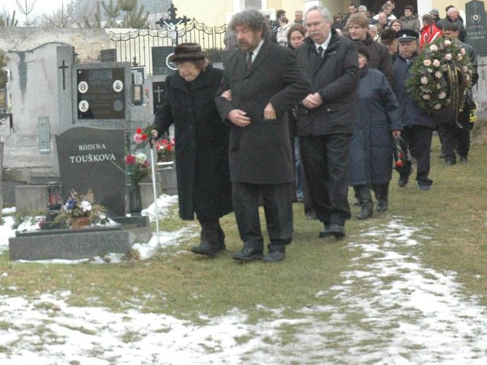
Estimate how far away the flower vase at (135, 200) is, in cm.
1060.2
